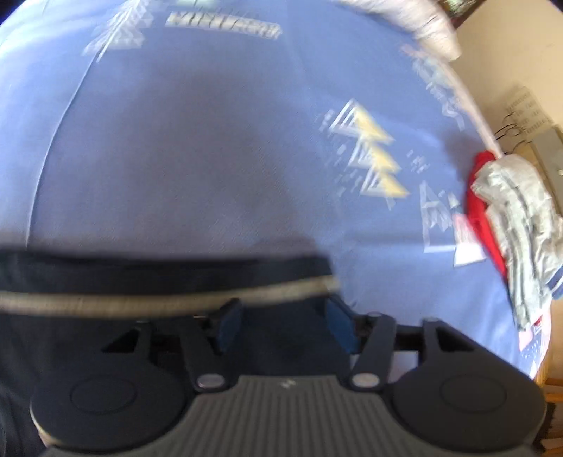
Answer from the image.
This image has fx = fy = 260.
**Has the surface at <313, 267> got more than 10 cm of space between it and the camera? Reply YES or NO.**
YES

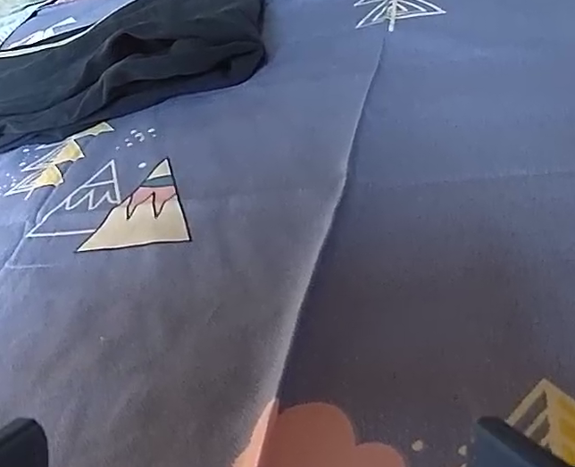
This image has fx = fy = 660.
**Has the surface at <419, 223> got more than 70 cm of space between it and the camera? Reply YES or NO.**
NO

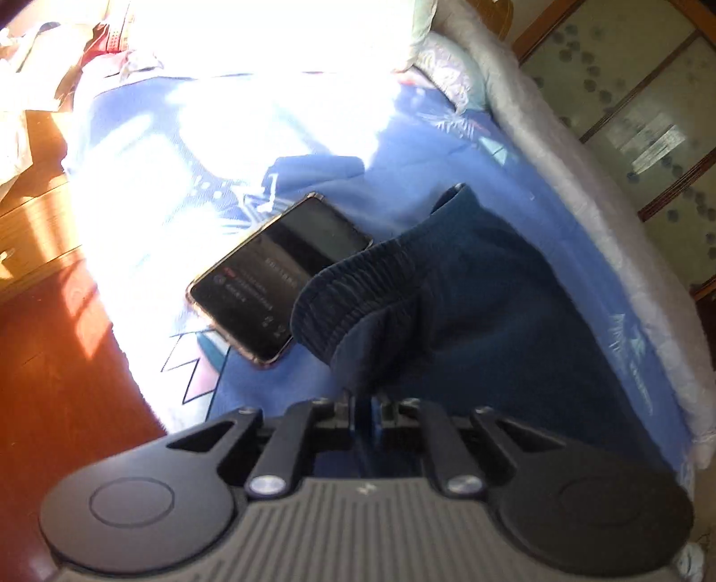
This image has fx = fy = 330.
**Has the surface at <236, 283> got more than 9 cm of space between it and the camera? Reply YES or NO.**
YES

